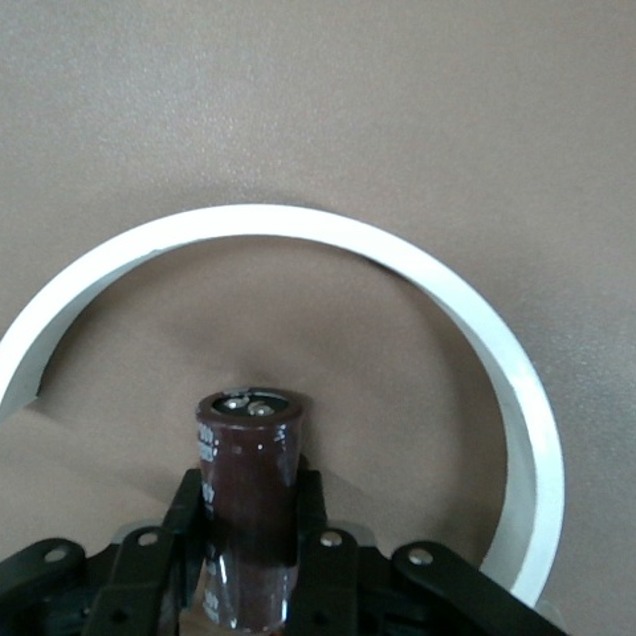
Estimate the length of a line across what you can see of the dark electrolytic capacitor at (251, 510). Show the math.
Actual span ≈ 2.4 cm
Opposite edges: (206, 510), (294, 510)
Span in the image = 294 - 206 = 88 px
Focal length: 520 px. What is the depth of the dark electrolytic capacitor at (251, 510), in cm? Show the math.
Distance from the camera = focal length × actual span / span in the image = 520 × 2.4 / 88 = 14.2 cm
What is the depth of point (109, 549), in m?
0.123
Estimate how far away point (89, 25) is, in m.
0.142
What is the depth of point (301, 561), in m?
0.110
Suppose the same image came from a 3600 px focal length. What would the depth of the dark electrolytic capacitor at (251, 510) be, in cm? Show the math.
Distance from the camera = focal length × actual span / span in the image = 3600 × 2.4 / 88 = 98.2 cm
